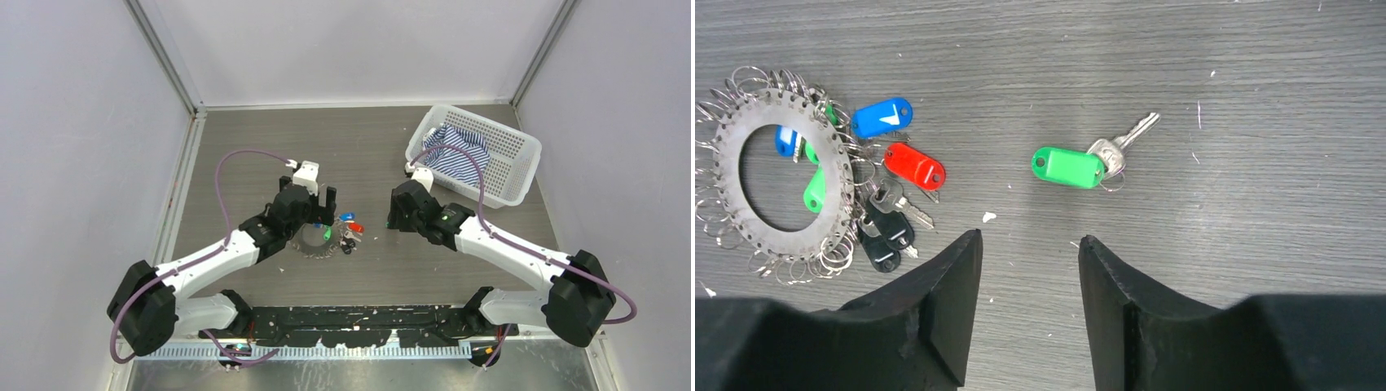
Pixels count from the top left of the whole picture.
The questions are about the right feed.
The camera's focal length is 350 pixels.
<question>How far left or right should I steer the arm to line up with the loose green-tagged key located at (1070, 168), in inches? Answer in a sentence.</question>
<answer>The lateral move that lines the hand up with the loose green-tagged key located at (1070, 168) is 1.0 inches right.</answer>
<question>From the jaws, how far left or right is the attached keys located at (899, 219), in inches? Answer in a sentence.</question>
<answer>Measured sideways from the fingers, the position of the attached keys located at (899, 219) is 3.9 inches left.</answer>
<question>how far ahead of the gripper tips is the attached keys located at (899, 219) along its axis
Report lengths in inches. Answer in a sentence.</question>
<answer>Ignoring sideways offset, the attached keys located at (899, 219) are ahead of the fingertips along the approach axis by 3.0 inches.</answer>
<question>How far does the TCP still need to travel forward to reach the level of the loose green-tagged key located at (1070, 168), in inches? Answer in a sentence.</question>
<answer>The approach depth from the fingertips to the loose green-tagged key located at (1070, 168) is about 3.1 inches.</answer>
